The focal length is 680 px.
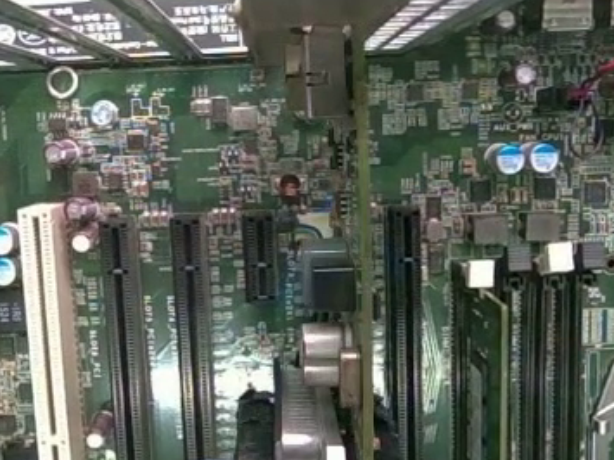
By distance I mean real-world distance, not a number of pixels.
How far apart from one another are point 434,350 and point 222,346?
6.3 centimetres

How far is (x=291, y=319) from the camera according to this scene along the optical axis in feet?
0.664

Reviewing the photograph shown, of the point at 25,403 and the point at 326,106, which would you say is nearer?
the point at 326,106

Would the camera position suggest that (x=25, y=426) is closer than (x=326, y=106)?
No

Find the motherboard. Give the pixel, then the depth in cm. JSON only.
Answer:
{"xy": [552, 128], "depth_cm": 19.9}

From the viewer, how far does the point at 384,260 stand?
198mm

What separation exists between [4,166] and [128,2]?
10.6cm

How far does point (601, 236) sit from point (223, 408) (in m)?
0.123

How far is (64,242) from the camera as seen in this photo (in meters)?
0.192

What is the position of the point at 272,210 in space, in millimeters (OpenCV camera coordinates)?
(-10, -6, 198)

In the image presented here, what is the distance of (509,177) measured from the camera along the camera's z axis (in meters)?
0.200

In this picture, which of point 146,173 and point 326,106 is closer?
point 326,106

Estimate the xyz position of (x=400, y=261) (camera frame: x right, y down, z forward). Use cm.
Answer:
(2.6, 0.9, 19.4)

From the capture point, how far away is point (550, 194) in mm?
200

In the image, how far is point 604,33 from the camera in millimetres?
195

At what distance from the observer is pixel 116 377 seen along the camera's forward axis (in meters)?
0.201

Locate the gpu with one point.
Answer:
(324, 303)

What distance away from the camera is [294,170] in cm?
19.7

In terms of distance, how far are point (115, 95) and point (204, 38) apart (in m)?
0.046
